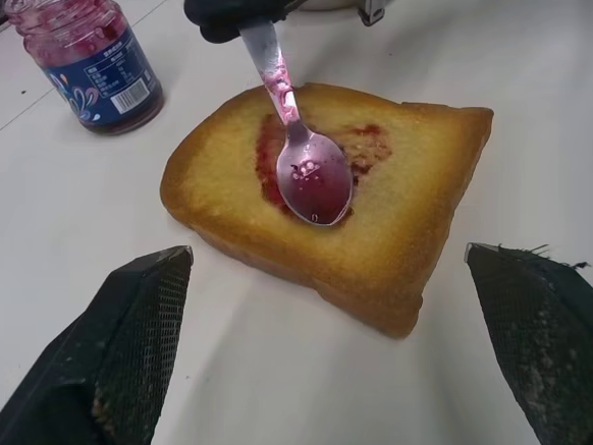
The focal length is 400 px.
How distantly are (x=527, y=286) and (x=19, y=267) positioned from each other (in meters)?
0.230

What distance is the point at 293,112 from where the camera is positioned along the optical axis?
16.2cm

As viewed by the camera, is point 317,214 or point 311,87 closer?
point 317,214

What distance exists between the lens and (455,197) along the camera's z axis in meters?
0.165

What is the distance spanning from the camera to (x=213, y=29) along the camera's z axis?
17.1cm

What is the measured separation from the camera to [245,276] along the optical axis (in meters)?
0.179

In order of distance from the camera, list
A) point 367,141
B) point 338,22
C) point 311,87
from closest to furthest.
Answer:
point 367,141
point 311,87
point 338,22

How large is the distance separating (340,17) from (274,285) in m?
0.222

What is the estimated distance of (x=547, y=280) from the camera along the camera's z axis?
0.070 metres

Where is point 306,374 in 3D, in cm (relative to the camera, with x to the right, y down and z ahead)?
(0.4, 5.6, 14.8)

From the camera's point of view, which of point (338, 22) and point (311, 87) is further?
point (338, 22)

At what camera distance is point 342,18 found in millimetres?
296

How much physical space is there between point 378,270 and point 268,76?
89 mm

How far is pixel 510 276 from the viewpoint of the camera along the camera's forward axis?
3.19 inches

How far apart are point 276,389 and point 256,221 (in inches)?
2.61

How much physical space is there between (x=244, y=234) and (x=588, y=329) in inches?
4.98

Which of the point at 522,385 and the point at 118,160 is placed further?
the point at 118,160

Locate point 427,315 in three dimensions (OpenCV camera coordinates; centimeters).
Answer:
(4.9, 3.5, 15.2)

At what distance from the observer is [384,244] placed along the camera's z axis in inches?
5.89

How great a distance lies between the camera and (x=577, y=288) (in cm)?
6.7

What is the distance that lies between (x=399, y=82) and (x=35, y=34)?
20.1 cm

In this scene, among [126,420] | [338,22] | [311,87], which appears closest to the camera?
[126,420]

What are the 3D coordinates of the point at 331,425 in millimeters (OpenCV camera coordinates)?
(12, 69, 136)
